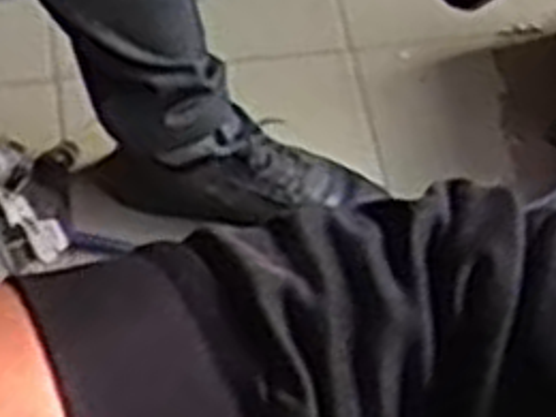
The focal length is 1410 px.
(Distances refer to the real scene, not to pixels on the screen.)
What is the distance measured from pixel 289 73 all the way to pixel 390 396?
109.2cm

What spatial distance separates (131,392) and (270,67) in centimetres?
110.4

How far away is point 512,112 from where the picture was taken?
1438mm

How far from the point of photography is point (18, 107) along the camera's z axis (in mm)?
1424

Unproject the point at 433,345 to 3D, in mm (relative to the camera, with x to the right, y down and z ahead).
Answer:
(40, 35, 364)

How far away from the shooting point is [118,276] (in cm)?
37.2

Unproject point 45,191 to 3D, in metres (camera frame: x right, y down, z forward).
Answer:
(-0.220, -0.016, 1.360)

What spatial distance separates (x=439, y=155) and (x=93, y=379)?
3.582ft

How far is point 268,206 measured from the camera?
4.243 ft

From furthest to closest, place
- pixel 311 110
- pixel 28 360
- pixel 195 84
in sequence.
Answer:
pixel 311 110
pixel 195 84
pixel 28 360

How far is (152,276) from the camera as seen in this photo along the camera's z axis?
1.222 feet

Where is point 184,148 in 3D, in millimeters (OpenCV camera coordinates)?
(-81, -53, 1250)

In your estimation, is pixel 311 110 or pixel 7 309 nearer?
pixel 7 309

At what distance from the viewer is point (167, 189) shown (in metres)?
1.311

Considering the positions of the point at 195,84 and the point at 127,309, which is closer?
the point at 127,309

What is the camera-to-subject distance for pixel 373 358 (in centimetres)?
36.5

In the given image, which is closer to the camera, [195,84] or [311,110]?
[195,84]

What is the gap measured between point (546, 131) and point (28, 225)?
2.908 feet

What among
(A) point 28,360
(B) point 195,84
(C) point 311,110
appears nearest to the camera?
(A) point 28,360

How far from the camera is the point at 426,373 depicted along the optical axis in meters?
0.365

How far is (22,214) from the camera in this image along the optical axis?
0.660 m

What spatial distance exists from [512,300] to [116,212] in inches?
39.75

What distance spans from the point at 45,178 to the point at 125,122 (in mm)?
153
